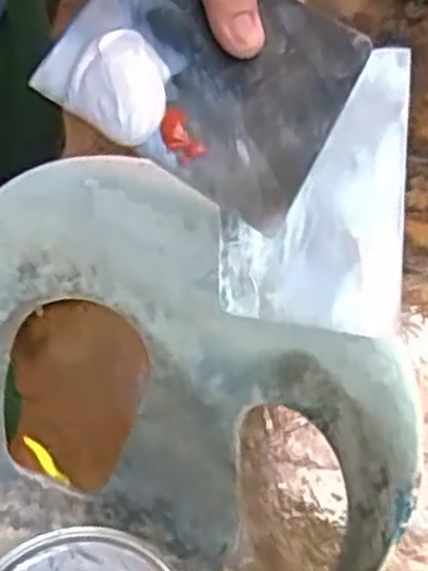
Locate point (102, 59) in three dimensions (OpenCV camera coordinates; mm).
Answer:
(-51, -102, 386)

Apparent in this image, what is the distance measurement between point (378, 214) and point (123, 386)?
3.336 feet

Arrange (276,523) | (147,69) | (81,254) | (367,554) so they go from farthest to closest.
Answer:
(276,523), (81,254), (367,554), (147,69)

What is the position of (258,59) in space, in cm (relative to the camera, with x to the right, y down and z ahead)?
(2.0, -10.2, 38.5)

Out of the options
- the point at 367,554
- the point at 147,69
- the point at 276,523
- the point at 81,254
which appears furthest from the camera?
the point at 276,523

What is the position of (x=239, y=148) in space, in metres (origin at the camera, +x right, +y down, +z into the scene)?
(0.011, -0.061, 0.381)

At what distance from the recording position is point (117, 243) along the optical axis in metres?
0.63

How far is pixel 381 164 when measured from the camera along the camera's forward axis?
425 millimetres

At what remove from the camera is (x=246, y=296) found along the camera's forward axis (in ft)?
1.36

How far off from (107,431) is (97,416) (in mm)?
29

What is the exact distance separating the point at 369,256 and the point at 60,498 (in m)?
0.52

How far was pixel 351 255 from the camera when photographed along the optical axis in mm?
429

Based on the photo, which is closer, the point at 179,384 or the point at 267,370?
the point at 267,370

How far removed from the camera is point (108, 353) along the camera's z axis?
1.41m

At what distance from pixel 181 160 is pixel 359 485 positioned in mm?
302

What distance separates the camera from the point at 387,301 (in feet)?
1.42

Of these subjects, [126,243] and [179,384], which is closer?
[126,243]

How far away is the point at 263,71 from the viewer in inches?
15.17

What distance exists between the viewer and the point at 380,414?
0.54 meters

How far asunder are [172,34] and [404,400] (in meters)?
0.26

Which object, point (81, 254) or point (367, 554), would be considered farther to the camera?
point (81, 254)

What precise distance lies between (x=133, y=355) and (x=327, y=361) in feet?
2.98

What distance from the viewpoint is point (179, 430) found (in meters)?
0.74
